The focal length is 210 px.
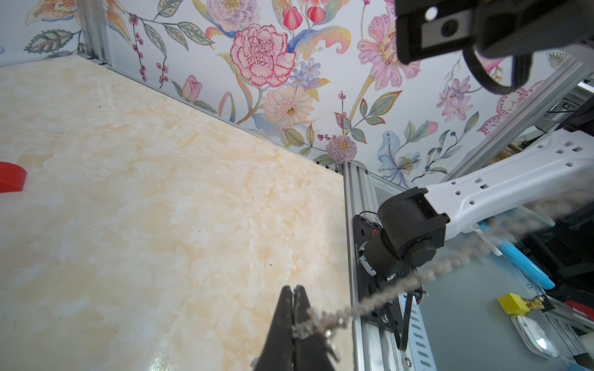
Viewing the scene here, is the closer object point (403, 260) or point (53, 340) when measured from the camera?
point (53, 340)

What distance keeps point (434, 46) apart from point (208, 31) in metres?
0.575

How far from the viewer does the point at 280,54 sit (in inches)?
19.92

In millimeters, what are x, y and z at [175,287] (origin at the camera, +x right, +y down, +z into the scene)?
(-142, 120, 249)

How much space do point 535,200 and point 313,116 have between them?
1.466 feet

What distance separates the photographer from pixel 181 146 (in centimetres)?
41.4

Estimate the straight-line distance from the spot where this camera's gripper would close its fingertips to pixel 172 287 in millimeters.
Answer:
221

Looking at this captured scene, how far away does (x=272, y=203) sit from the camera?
404mm

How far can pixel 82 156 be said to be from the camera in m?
0.318

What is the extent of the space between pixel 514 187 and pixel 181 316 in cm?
41.9

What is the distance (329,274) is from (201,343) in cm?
19.8

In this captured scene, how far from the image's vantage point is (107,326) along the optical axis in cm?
20.5

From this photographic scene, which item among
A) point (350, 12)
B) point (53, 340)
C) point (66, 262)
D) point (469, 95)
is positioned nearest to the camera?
point (53, 340)

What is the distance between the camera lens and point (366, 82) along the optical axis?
0.512 metres

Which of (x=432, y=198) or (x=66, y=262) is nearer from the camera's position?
(x=66, y=262)

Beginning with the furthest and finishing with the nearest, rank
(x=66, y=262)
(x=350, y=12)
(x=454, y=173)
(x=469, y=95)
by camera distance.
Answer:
(x=454, y=173)
(x=469, y=95)
(x=350, y=12)
(x=66, y=262)

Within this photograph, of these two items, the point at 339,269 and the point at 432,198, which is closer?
the point at 432,198

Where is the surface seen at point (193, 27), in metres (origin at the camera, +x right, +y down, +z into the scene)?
(-0.243, -0.347, 0.502)

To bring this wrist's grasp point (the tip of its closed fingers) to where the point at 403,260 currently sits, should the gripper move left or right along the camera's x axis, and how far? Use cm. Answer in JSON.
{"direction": "right", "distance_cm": 16.0}

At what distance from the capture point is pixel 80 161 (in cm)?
31.2

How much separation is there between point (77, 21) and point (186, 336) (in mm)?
714

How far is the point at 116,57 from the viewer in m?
0.572

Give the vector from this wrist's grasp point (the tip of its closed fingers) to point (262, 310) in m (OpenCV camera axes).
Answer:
(-0.041, 0.106, 0.172)

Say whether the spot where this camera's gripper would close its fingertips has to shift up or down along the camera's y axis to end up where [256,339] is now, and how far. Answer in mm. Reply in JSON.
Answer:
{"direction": "down", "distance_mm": 124}

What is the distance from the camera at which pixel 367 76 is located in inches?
19.85

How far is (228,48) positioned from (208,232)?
1.421ft

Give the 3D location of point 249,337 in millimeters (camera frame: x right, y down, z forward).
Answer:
(-52, 171, 243)
